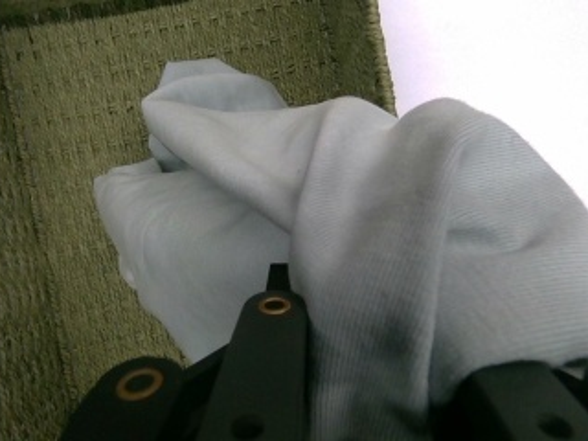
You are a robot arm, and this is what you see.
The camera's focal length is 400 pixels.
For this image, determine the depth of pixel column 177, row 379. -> 6.2 cm
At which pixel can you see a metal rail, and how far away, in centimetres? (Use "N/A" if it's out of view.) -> N/A
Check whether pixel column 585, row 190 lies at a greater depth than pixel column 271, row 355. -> yes
